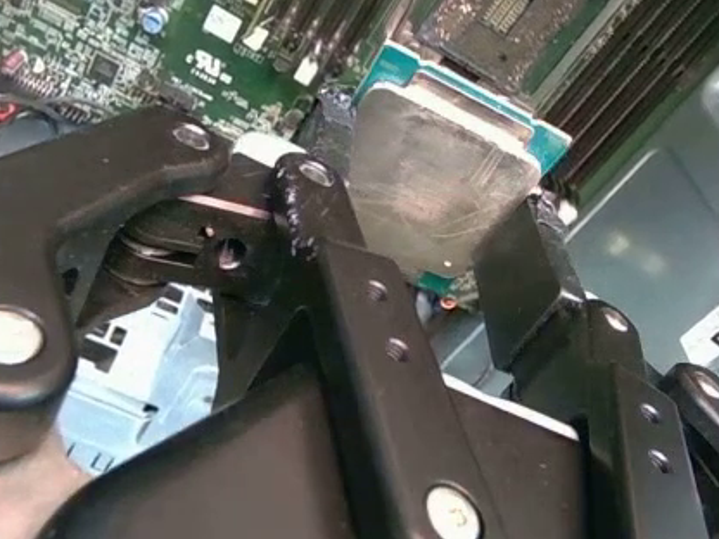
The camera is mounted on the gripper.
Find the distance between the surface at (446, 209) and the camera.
Around 151 millimetres.
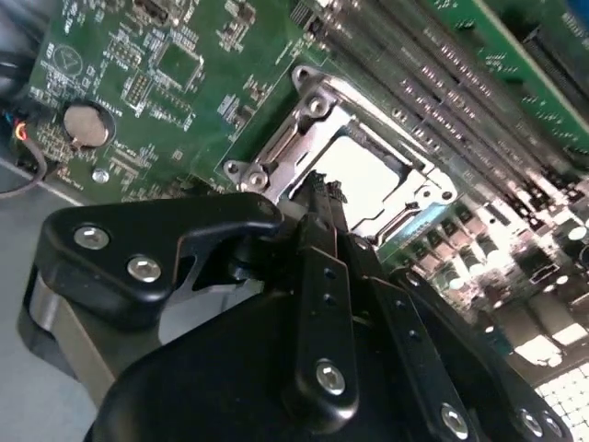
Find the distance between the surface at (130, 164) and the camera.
Around 184 millimetres.
